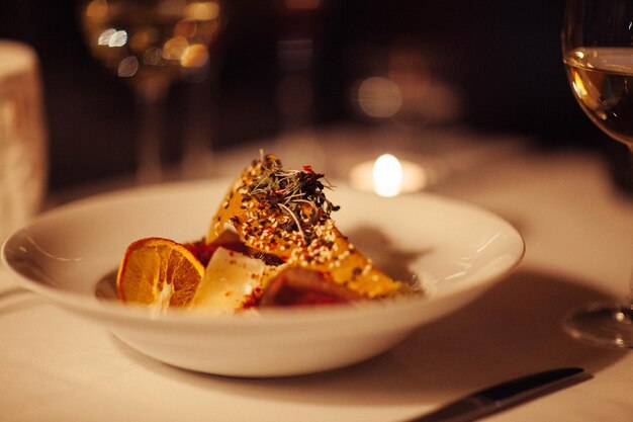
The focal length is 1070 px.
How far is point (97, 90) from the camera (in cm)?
88.0
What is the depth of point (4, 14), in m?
0.80
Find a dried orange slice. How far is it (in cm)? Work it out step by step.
Pixel: (158, 273)
Endpoints: (116, 275), (203, 273)
Size in the image = sqrt((203 - 116)**2 + (275 - 273)**2) = 87 px
Physical size ~ 4.1 cm
Depth = focal length * physical size / size in the image = 1070 * 4.1 / 87 = 50.4 cm
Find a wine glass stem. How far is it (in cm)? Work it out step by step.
Pixel: (150, 132)
Endpoints: (148, 182), (152, 84)
Size in the image = sqrt((152 - 148)**2 + (182 - 84)**2) = 98 px
Physical size ~ 7.4 cm
Depth = focal length * physical size / size in the image = 1070 * 7.4 / 98 = 80.8 cm
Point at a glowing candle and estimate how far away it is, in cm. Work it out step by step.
Pixel: (388, 176)
Endpoints: (350, 175), (427, 178)
Size in the image = sqrt((427 - 350)**2 + (178 - 175)**2) = 77 px
Physical size ~ 5.5 cm
Depth = focal length * physical size / size in the image = 1070 * 5.5 / 77 = 76.4 cm
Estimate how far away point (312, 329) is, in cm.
43.3
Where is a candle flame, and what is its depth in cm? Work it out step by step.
Pixel: (387, 176)
Endpoints: (386, 154), (388, 196)
Size in the image = sqrt((388 - 386)**2 + (196 - 154)**2) = 42 px
Physical size ~ 3.0 cm
Depth = focal length * physical size / size in the image = 1070 * 3.0 / 42 = 76.4 cm
